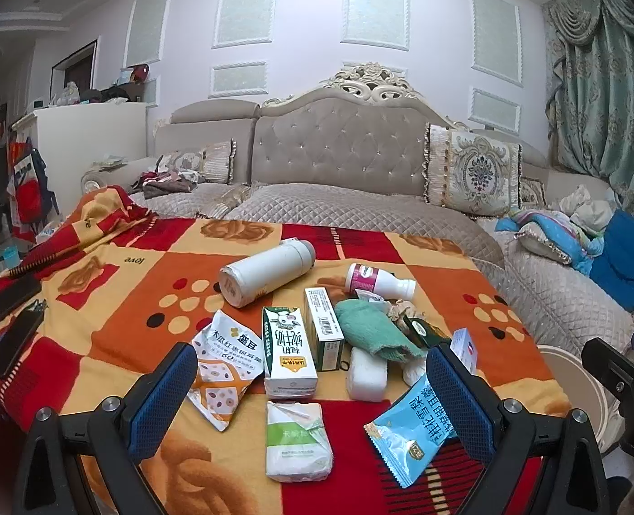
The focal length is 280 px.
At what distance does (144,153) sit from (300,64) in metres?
1.434

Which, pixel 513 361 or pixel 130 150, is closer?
pixel 513 361

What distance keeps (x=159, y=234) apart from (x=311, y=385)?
575 millimetres

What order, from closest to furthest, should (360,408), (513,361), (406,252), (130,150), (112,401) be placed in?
(112,401) → (360,408) → (513,361) → (406,252) → (130,150)

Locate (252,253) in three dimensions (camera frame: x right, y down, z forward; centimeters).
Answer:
(-13.4, -0.9, 56.7)

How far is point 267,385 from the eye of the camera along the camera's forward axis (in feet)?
0.800

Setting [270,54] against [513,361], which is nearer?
[513,361]

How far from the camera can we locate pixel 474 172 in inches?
56.13

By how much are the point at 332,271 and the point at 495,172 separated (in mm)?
1508

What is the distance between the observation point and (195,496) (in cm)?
14.8

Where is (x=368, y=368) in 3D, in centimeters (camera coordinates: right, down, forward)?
(5.4, 11.5, 26.9)

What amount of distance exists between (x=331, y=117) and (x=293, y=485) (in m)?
1.774

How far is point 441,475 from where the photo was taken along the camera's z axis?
176 millimetres

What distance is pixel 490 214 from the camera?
4.883 feet

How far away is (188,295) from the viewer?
41.2cm

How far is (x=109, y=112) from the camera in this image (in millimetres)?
1355

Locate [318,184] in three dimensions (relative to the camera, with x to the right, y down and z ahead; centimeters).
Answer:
(1.1, -45.6, 170.5)

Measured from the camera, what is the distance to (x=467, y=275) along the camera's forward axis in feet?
1.757

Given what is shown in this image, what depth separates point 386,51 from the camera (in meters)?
1.539

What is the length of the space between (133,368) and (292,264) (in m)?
0.282

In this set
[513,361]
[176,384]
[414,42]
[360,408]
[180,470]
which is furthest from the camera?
[414,42]

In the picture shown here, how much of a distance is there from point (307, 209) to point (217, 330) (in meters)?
1.017

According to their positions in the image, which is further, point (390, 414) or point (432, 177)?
point (432, 177)
